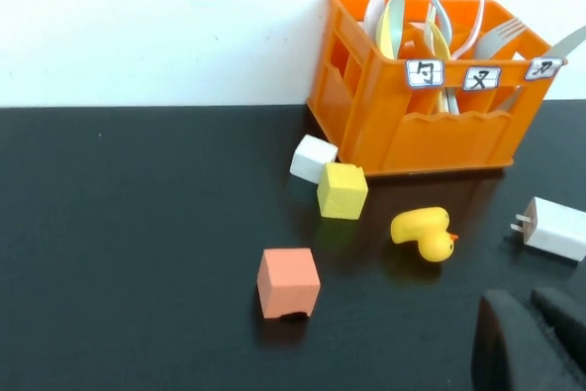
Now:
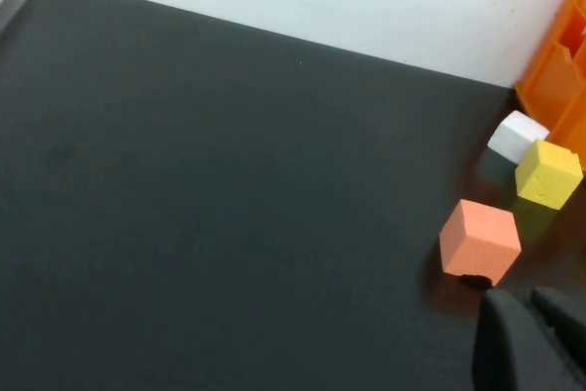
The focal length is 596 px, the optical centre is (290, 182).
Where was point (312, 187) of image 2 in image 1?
[130, 271]
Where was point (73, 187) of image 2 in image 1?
out of view
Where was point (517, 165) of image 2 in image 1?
[317, 185]
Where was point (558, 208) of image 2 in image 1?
[357, 217]
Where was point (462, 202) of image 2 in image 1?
[266, 252]
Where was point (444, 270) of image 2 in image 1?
[265, 316]
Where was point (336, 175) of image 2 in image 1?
[152, 250]
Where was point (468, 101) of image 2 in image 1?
[268, 128]
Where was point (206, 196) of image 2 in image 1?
[23, 318]
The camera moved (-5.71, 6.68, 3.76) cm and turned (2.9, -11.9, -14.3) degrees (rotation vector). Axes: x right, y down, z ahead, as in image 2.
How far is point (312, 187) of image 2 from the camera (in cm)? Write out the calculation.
Same point in image 1: (130, 271)
Lens distortion: small
Corrected for the turn = (130, 271) rotated by (-2.9, 11.9, 14.3) degrees = (236, 272)
Disparity in y = 272 − 187 = 85 px
Pixels from centre = 272 − 182 = 90 px
Depth = (focal length × move down − pixels from centre × move ahead) ÷ disparity = (596 × 6.68 − 90 × 3.76) ÷ 85 = (3981.28 − 338.4) ÷ 85 = 3642.88 ÷ 85 = 42.9 cm
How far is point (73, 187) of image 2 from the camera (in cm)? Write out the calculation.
Same point in image 1: out of view, so can't triangulate
Depth by eye ≈ 36.8 cm
